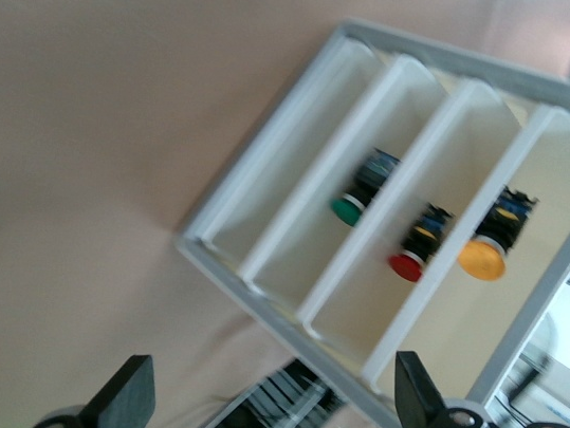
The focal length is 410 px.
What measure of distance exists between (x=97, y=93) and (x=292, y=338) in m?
0.231

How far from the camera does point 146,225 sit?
1.247 feet

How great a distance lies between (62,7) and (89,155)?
101mm

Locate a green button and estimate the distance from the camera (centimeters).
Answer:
(347,210), 39.7 centimeters

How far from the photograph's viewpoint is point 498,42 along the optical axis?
71.7 cm

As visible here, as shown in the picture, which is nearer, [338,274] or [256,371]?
[338,274]

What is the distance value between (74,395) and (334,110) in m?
0.391

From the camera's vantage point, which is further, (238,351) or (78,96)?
(238,351)

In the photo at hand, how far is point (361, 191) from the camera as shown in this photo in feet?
1.312

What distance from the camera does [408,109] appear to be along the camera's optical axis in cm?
40.5

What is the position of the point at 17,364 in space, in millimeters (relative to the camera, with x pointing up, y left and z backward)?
(-128, 227, -358)

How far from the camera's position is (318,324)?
0.329 meters

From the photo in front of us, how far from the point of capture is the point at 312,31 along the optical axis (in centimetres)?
40.1

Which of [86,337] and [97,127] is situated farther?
[86,337]

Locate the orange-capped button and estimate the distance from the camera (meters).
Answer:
(484,258), 0.301 meters

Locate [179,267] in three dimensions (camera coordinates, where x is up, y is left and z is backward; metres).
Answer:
(-0.057, 0.111, -0.439)

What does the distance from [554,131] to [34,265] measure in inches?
16.54

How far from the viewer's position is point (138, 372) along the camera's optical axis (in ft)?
0.458

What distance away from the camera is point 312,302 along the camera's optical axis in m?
0.321
